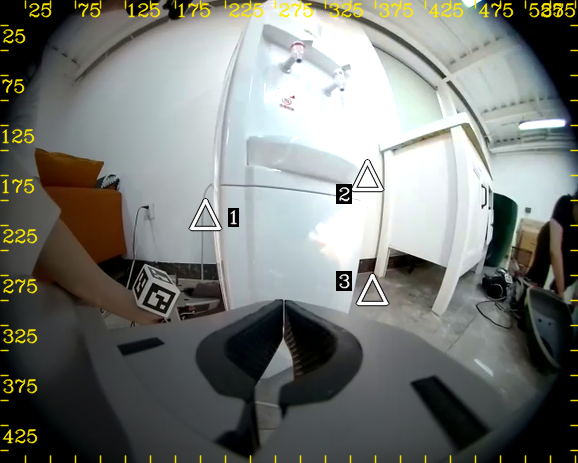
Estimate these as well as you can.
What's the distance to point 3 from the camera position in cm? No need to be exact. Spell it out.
sixty centimetres
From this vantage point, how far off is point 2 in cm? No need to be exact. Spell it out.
sixty-eight centimetres
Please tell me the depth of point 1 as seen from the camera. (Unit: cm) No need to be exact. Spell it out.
sixty-three centimetres
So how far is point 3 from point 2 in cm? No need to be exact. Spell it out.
sixty-two centimetres
